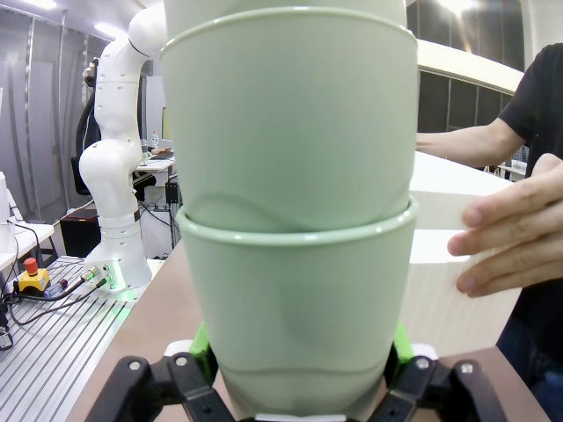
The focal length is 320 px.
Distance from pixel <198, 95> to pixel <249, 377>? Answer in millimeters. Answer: Roughly 85 millimetres in a straight line.
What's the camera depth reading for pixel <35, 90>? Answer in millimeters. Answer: Its depth is about 2574 millimetres.
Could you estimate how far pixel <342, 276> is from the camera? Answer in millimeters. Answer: Depth: 77 millimetres.
